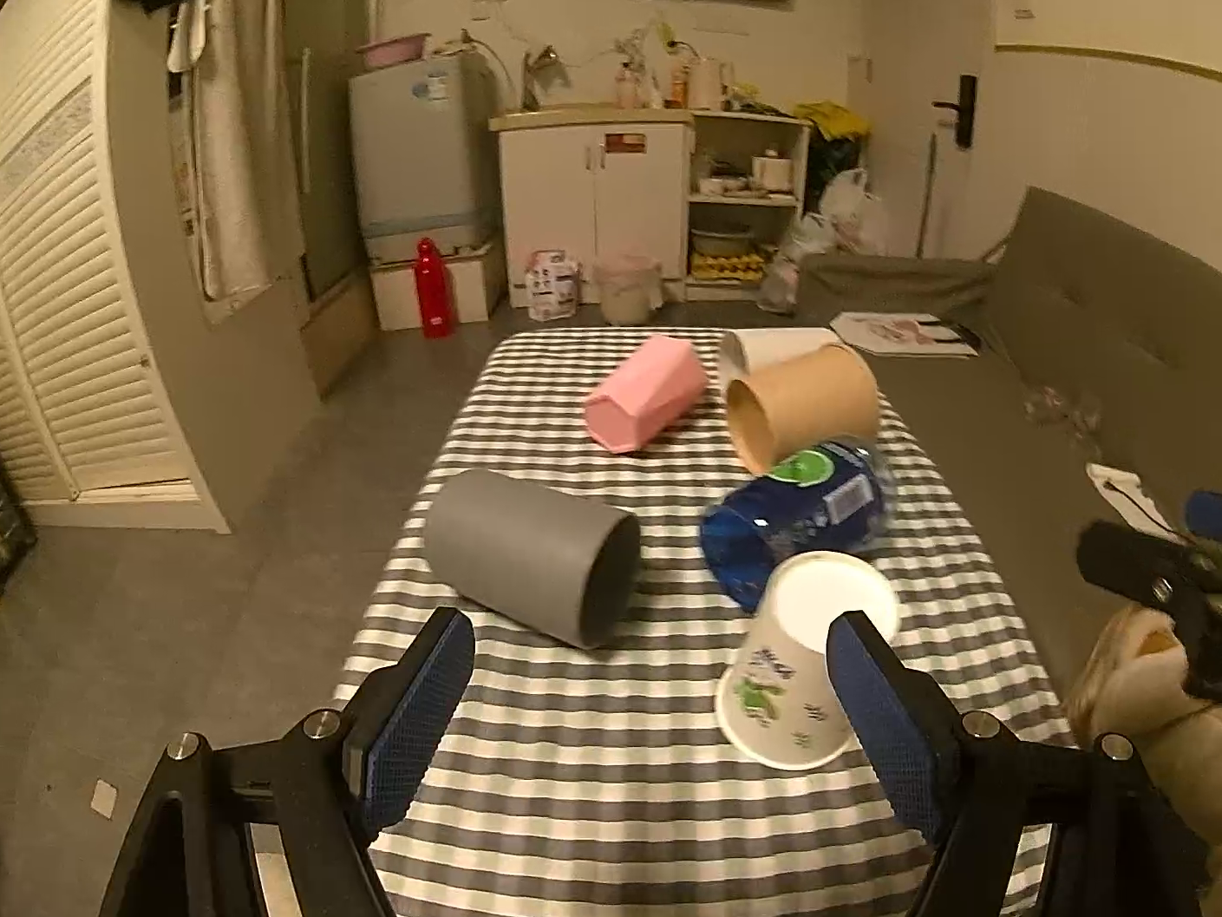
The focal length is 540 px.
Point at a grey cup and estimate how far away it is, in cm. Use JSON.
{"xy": [550, 560], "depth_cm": 23.1}
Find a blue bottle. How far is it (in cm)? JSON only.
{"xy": [820, 501], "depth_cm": 26.2}
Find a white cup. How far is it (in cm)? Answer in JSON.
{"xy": [777, 704], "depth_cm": 19.2}
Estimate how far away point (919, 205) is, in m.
1.553
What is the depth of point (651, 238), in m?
1.930
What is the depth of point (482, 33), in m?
1.627
